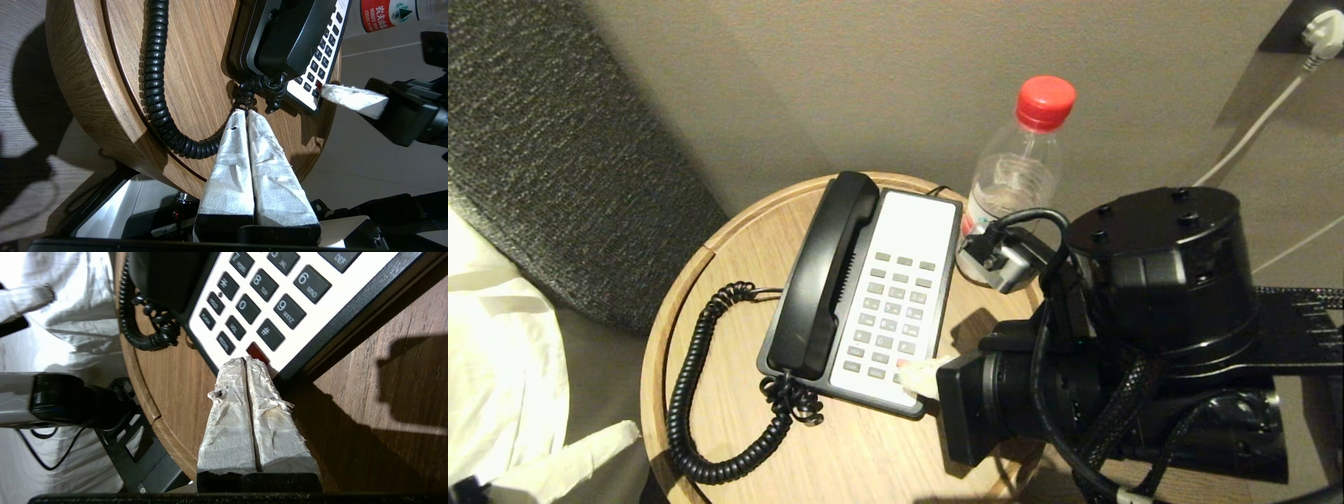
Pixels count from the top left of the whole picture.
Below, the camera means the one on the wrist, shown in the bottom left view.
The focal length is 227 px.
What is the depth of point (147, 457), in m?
0.441
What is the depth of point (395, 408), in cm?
11.5
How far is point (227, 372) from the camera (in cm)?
10.6
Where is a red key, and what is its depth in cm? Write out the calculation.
Position in the image: (257, 352)
Opposite edges: (248, 345), (268, 364)
Apparent span = √((268 − 248)² + (364 − 345)²) = 28 px
Physical span ≈ 1.5 cm
Distance = focal length × physical span / apparent span = 227 × 1.5 / 28 = 12.2 cm
